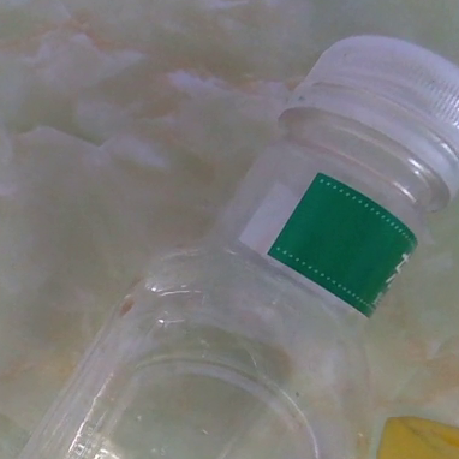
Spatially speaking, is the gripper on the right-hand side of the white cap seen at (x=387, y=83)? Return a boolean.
False
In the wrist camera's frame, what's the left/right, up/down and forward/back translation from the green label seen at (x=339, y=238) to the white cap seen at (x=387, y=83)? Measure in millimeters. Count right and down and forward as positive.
10, -31, 1
